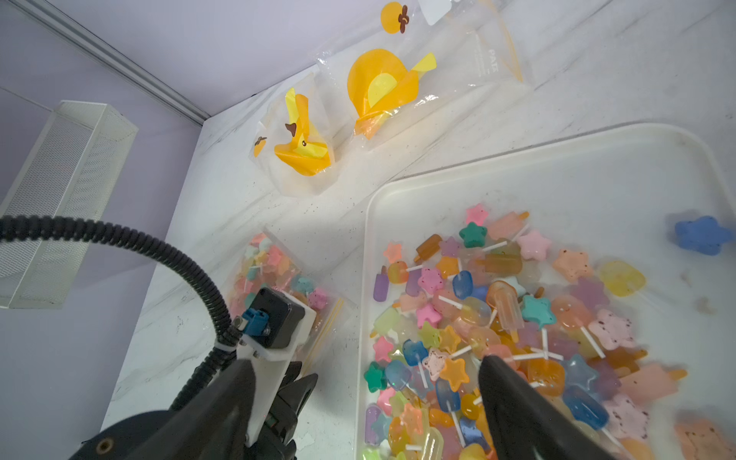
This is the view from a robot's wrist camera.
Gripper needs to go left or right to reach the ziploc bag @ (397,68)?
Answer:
right
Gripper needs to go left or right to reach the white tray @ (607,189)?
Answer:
right
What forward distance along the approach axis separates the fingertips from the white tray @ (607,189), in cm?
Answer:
13.3
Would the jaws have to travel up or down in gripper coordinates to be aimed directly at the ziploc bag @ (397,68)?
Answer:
up
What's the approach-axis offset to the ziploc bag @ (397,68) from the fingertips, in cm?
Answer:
29.5
